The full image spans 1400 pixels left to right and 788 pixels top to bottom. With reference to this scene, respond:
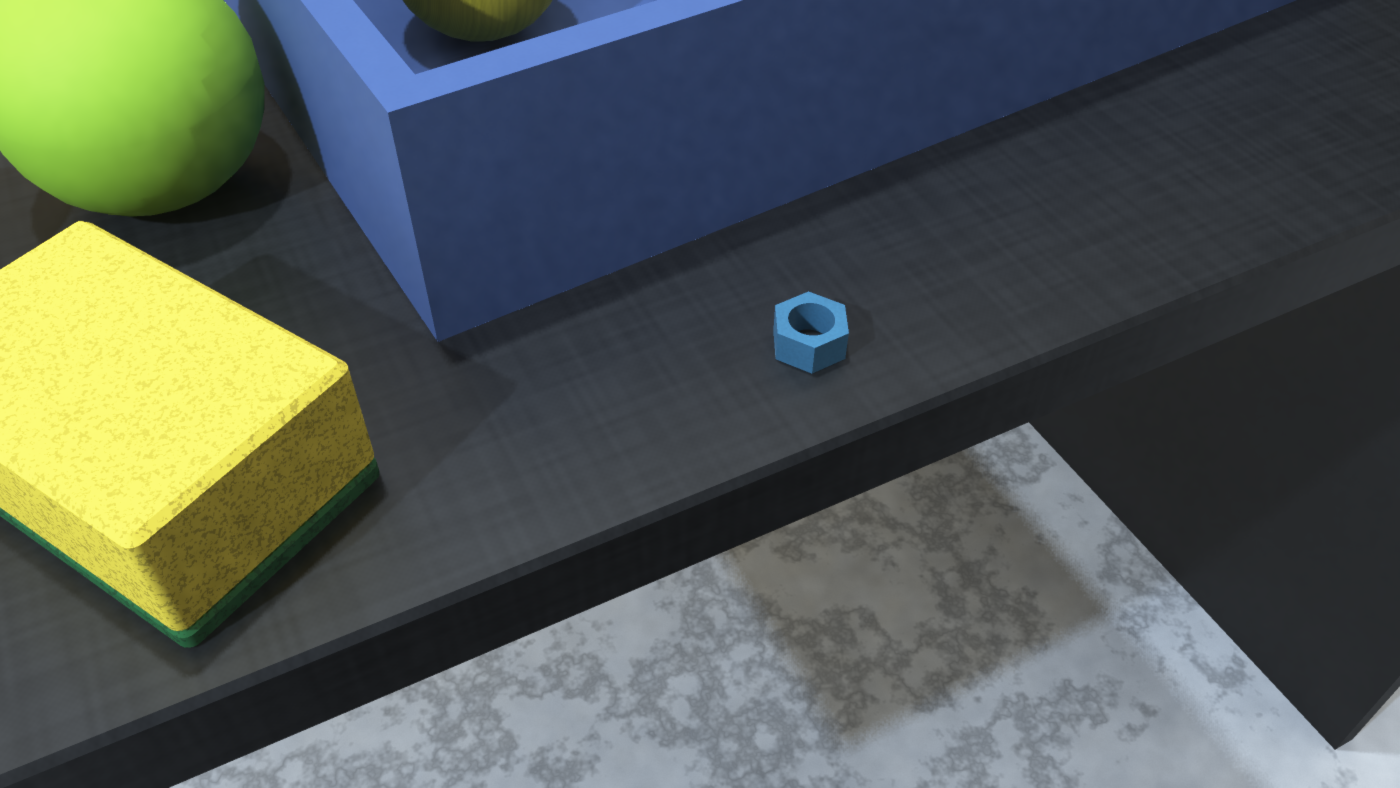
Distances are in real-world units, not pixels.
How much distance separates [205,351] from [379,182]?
70 millimetres

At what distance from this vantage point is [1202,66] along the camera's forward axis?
1.409 feet

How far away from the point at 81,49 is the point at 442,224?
10.9cm

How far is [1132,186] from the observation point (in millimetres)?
381

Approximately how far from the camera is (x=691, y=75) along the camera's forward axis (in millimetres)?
319

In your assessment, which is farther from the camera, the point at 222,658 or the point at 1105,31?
the point at 1105,31

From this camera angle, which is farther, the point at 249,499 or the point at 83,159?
the point at 83,159

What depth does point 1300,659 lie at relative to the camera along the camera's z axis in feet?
3.124

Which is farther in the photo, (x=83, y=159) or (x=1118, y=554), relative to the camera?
(x=1118, y=554)

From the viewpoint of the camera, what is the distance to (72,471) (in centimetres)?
24.6

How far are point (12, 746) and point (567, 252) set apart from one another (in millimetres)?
179

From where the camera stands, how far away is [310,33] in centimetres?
31.6

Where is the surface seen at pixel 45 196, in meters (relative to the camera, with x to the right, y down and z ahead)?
(-0.206, -0.062, 0.373)

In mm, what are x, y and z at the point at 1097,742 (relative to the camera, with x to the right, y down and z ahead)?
(320, 281, 954)

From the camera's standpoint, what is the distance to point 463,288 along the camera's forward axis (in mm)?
323

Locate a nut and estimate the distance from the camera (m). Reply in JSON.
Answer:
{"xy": [815, 319], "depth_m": 0.332}

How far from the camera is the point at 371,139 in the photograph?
30.2 centimetres

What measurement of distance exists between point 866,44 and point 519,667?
29.75 inches
